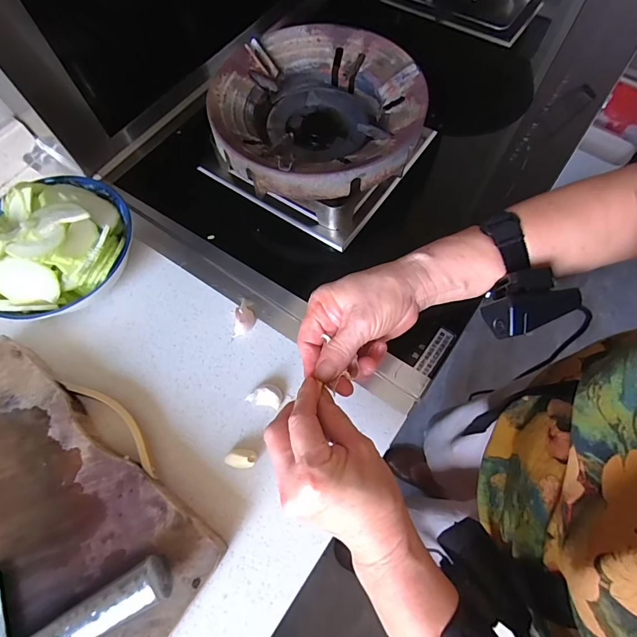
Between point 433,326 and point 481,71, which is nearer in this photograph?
point 433,326

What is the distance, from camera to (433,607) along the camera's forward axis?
221mm

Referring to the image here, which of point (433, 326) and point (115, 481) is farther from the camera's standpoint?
point (433, 326)

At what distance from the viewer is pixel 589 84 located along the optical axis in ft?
4.092

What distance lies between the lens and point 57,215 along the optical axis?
14.63 inches

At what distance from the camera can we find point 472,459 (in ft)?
2.004

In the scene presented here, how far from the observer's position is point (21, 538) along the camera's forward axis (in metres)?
0.304

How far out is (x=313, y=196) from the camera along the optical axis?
417 millimetres

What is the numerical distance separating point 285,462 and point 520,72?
966 millimetres

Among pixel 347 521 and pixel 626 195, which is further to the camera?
pixel 626 195

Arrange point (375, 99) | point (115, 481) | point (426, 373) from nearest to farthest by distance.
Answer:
point (115, 481), point (426, 373), point (375, 99)

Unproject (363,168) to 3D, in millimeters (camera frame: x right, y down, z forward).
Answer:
(48, -158, 395)

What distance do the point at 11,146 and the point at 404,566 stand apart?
0.644 metres

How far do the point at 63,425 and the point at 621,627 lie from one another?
40.9cm

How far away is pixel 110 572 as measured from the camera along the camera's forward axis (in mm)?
295

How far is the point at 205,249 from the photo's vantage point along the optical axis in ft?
1.501

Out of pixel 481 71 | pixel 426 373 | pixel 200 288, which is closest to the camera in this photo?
pixel 426 373

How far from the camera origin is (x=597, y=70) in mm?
1196

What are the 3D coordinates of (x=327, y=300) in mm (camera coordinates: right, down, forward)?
(7, -14, 296)

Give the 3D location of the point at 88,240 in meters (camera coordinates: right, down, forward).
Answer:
(-0.239, -0.081, 0.391)

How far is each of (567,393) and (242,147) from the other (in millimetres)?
400

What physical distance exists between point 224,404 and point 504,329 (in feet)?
0.882

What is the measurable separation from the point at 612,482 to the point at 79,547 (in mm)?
380
